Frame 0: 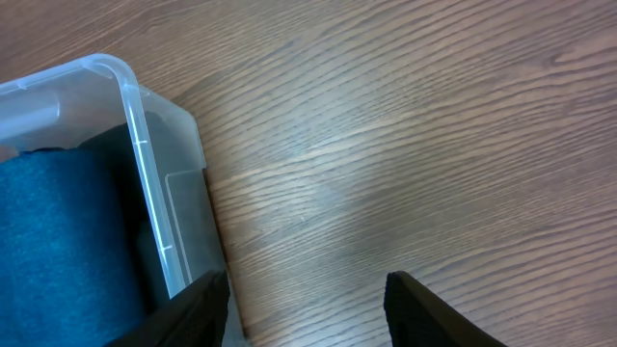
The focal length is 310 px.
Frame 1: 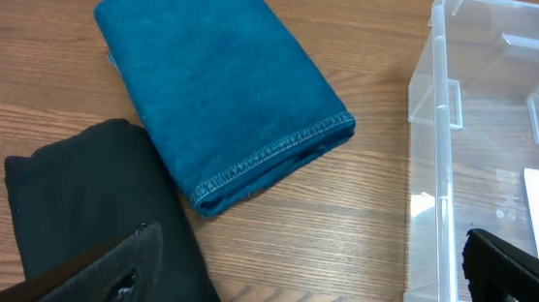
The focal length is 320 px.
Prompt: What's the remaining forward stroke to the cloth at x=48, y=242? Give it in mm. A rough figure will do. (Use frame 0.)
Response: 117 mm

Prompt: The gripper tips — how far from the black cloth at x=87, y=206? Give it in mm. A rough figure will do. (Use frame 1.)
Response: 288 mm

